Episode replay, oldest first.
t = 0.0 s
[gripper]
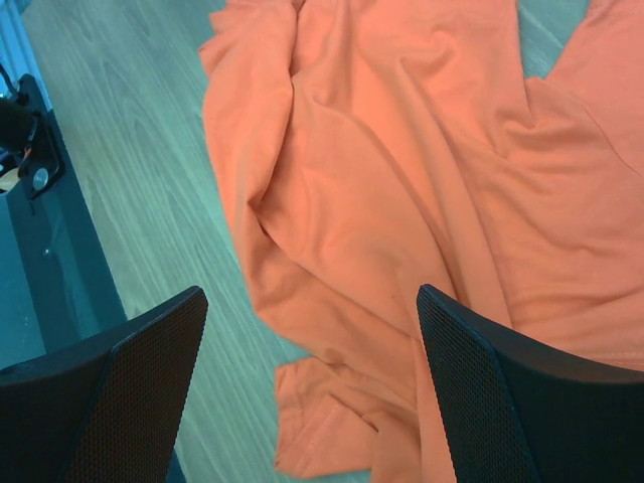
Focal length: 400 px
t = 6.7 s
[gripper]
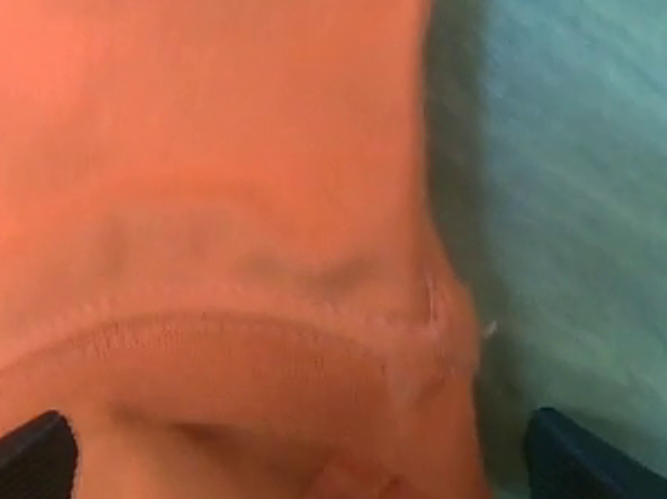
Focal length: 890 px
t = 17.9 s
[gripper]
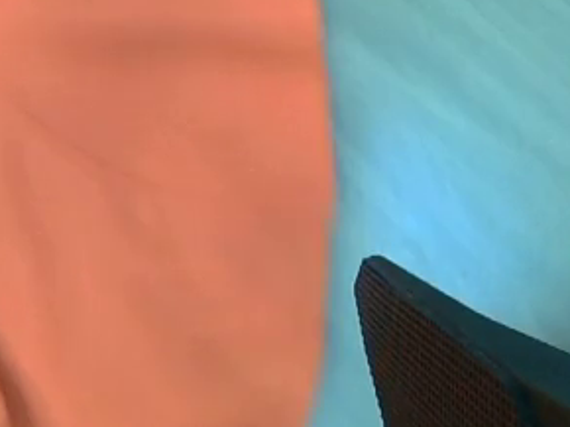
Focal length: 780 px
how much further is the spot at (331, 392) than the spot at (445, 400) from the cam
about 16.7 cm
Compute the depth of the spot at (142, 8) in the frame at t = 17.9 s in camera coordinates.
about 25.6 cm
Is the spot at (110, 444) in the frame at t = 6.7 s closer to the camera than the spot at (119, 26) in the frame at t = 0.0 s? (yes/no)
yes
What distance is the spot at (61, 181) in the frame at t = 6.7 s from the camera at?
about 16.5 cm
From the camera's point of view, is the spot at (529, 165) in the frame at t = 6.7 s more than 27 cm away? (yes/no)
no
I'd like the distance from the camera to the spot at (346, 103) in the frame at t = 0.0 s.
about 34.3 cm
